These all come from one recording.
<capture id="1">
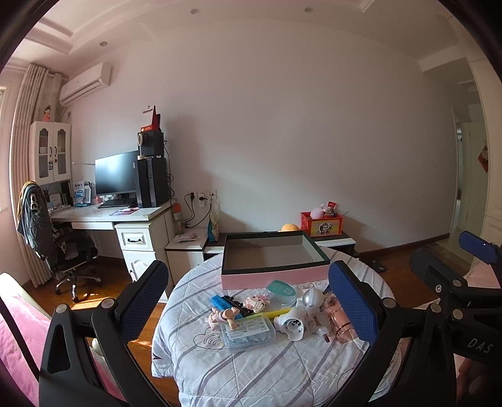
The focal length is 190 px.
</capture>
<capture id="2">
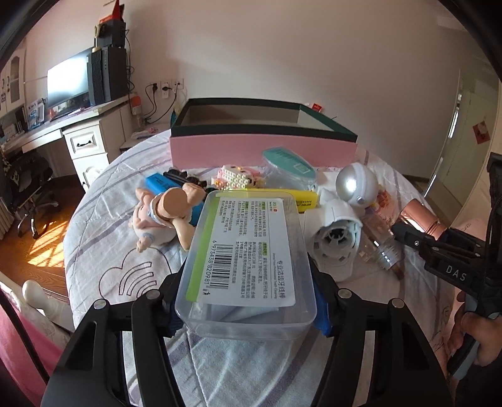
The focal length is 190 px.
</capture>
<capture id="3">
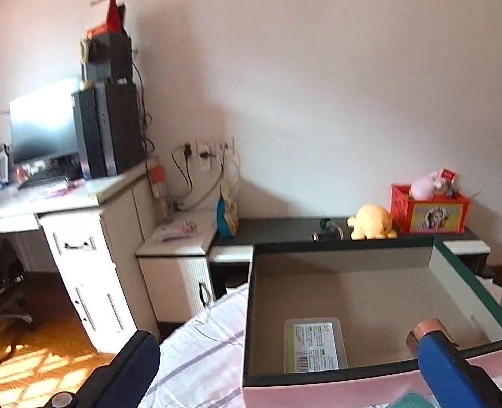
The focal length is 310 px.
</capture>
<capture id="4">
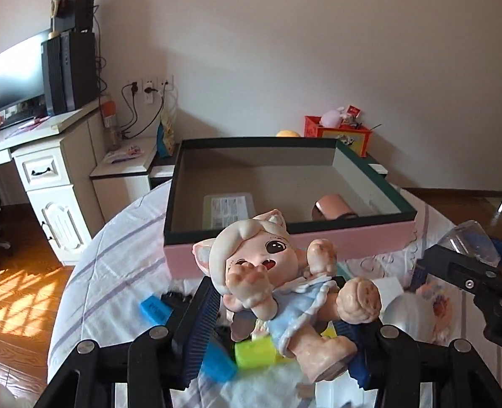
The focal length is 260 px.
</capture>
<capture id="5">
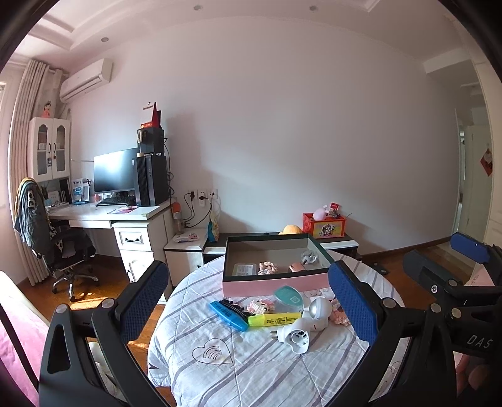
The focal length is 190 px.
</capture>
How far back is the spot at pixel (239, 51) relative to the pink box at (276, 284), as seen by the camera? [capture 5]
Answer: Taking the pink box at (276, 284) as the reference, the spot at pixel (239, 51) is farther away by 909 mm.
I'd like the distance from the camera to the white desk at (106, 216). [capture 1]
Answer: The z-distance from the camera to the white desk at (106, 216) is 1120 mm.
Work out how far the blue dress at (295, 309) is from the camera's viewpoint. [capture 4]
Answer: The z-distance from the camera to the blue dress at (295, 309) is 79 mm.
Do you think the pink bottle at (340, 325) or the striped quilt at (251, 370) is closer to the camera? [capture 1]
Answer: Between the pink bottle at (340, 325) and the striped quilt at (251, 370), the one more in the foreground is the striped quilt.
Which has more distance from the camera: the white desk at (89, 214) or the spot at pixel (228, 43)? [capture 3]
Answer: Between the white desk at (89, 214) and the spot at pixel (228, 43), the one that lies farther from the camera is the spot at pixel (228, 43).
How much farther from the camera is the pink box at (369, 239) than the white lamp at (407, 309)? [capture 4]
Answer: Along the optical axis, the pink box at (369, 239) is offset behind the white lamp at (407, 309) by 108 mm.
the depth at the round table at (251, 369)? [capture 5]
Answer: The depth of the round table at (251, 369) is 211 mm.
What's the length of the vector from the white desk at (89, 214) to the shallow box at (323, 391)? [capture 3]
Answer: The vector from the white desk at (89, 214) to the shallow box at (323, 391) has a length of 927 mm.
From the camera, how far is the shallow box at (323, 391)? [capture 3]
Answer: The depth at the shallow box at (323, 391) is 210 mm.
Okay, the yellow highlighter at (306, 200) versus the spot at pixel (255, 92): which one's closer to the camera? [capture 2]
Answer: The nearer to the camera, of the yellow highlighter at (306, 200) and the spot at pixel (255, 92), is the yellow highlighter at (306, 200).
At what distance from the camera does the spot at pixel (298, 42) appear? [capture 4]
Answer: The distance between the lens and the spot at pixel (298, 42) is 1136 mm.
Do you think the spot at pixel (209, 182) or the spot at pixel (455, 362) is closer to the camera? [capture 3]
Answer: Between the spot at pixel (209, 182) and the spot at pixel (455, 362), the lens is nearest to the spot at pixel (455, 362).
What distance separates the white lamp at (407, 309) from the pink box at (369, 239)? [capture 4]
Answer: Going straight from the white lamp at (407, 309) to the pink box at (369, 239) covers 116 mm.
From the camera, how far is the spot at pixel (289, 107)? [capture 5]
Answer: Along the camera's viewing axis, the spot at pixel (289, 107) is 1425 mm out.
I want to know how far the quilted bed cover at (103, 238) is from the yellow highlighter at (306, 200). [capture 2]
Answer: distance from the quilted bed cover at (103, 238) to the yellow highlighter at (306, 200) is roughly 194 mm
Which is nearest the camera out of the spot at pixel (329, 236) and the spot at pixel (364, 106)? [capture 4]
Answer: The spot at pixel (329, 236) and the spot at pixel (364, 106) differ in depth, and the closer of them is the spot at pixel (329, 236).
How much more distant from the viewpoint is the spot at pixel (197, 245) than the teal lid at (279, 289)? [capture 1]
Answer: The spot at pixel (197, 245) is farther from the camera than the teal lid at (279, 289) by 920 mm.
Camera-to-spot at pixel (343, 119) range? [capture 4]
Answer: In camera coordinates, the spot at pixel (343, 119) has a depth of 1255 mm.
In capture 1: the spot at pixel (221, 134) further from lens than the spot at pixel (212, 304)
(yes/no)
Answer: yes
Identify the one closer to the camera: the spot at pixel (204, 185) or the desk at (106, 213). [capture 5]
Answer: Weighing the spot at pixel (204, 185) against the desk at (106, 213) for camera distance, the nearer is the desk at (106, 213).
